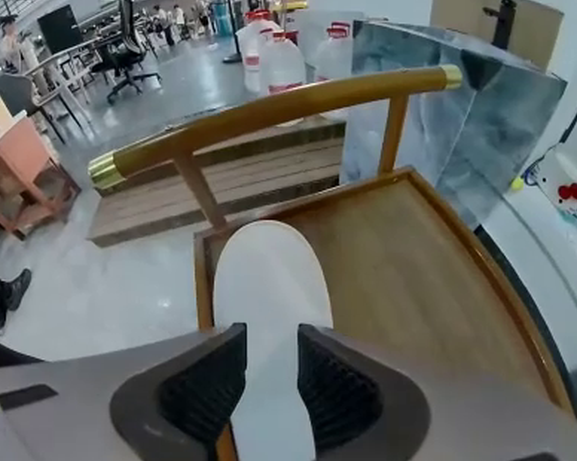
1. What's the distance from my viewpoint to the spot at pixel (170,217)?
Approximately 107.2 cm.
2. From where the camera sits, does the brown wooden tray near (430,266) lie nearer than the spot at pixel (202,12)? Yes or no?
Yes.
